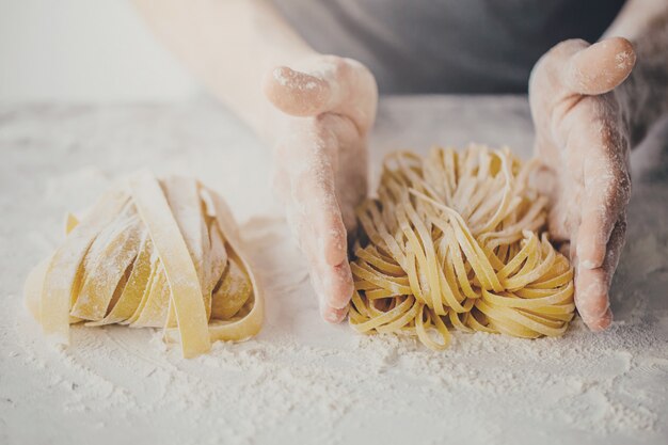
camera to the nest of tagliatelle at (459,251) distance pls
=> The camera is separated from the nest of tagliatelle at (459,251) by 505 millimetres.
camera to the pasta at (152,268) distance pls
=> The camera is separated from the pasta at (152,268) by 499 millimetres.
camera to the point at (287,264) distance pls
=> The camera is separated from the point at (287,264) by 561 millimetres.
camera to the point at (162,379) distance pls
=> The camera is separated from the point at (162,379) by 472 millimetres.
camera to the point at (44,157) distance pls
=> The camera is separated from the point at (44,157) by 678 millimetres.
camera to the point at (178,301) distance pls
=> The camera is separated from the point at (178,301) by 485 millimetres.
